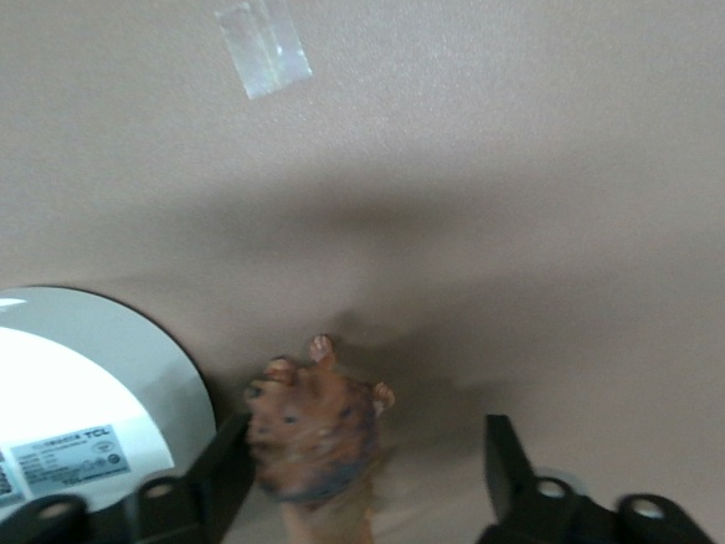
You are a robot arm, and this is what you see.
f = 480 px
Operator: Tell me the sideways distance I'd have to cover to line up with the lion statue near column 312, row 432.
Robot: It's 0.012 m left.
